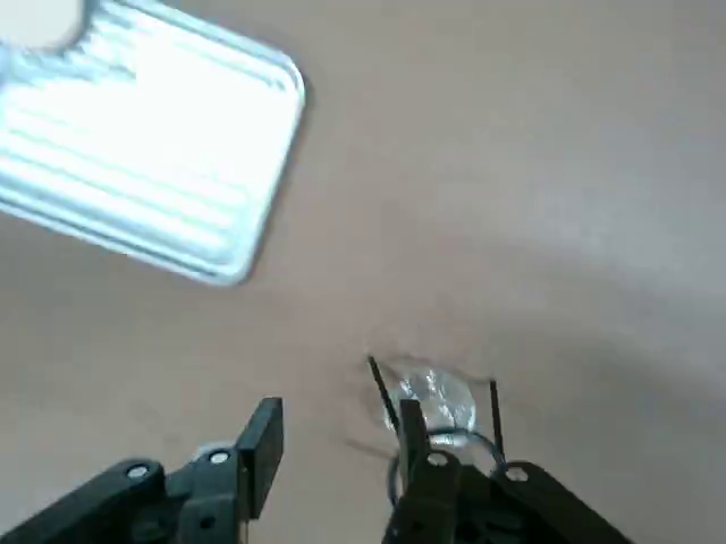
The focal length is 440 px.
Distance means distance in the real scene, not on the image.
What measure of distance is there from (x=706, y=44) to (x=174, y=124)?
17.61 inches

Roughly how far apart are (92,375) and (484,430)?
0.372 m

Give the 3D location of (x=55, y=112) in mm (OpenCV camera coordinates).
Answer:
(-259, -139, 365)

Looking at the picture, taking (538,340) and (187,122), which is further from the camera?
(538,340)

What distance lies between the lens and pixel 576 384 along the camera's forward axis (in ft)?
1.356

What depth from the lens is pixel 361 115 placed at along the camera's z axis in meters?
0.369

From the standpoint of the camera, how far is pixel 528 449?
42.4 cm

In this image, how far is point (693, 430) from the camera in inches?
16.63

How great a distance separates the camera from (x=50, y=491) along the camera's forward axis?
424 millimetres

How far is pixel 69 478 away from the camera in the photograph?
42.3 cm

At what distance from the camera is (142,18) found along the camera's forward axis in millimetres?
351

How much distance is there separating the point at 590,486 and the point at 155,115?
53.0 cm

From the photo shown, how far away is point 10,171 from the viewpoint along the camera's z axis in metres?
0.372

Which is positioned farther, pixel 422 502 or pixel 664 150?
pixel 664 150

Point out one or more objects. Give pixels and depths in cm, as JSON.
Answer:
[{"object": "tripod", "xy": [457, 431], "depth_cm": 41.2}]

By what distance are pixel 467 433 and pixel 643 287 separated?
21.0cm

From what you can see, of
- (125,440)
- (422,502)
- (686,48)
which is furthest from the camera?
(125,440)

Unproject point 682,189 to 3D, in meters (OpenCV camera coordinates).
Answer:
(0.279, -0.078, 0.383)
